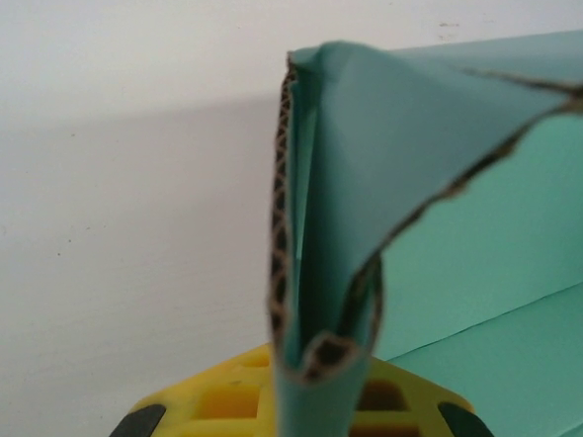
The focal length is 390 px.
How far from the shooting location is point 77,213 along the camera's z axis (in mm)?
215

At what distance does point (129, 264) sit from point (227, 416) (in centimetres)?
15.4

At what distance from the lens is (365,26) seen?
1.108 feet

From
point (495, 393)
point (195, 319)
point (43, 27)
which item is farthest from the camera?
point (43, 27)

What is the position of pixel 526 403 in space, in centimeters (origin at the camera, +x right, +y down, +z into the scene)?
(7.9, 6.3, 13.0)

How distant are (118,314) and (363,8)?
323 millimetres

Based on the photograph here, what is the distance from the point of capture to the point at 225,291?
21.0cm

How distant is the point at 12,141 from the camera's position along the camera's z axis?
0.750 ft

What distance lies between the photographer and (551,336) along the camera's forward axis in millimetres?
143

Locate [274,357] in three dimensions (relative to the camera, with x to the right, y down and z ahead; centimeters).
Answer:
(-0.4, 2.9, 8.1)

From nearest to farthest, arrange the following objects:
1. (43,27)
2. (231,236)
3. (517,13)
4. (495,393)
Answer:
1. (495,393)
2. (231,236)
3. (43,27)
4. (517,13)

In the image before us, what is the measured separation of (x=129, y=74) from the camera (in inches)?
10.54

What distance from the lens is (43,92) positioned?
0.815ft

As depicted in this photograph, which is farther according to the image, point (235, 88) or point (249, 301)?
point (235, 88)

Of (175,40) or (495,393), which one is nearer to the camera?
(495,393)

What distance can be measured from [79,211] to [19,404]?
3.87 inches

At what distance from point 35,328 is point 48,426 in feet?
0.148

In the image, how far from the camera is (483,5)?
38.6 cm

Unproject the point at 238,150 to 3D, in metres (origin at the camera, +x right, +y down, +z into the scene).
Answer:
(-0.035, -0.044, 0.254)

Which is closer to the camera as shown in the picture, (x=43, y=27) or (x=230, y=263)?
(x=230, y=263)

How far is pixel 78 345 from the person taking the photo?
0.185 metres

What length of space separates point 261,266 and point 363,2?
27.5 cm

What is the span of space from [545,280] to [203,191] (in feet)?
0.588
